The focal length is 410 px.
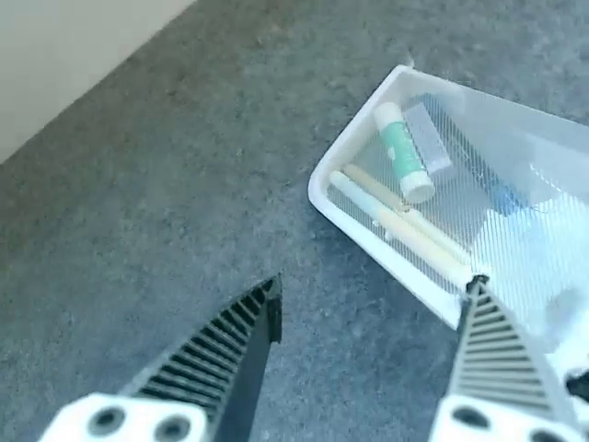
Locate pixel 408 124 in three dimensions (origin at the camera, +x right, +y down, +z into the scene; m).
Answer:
(0.079, -0.068, 0.291)

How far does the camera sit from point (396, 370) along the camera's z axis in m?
0.277

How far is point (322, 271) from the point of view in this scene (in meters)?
0.308

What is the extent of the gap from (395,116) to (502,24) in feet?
0.366

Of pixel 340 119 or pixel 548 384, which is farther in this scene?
pixel 340 119

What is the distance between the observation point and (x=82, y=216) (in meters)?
0.391

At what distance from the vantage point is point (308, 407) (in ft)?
0.948

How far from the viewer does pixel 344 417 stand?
0.919 ft

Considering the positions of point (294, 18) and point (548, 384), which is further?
point (294, 18)

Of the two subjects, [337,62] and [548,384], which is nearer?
[548,384]

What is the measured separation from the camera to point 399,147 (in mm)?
281

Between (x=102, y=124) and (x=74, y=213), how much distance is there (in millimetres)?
91

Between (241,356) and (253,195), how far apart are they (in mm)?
250

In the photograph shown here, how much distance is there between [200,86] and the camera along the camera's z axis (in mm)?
385

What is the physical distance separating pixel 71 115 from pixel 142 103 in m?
0.085

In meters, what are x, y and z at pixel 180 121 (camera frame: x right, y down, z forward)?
(-0.105, -0.093, 0.383)

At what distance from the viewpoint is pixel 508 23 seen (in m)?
0.309
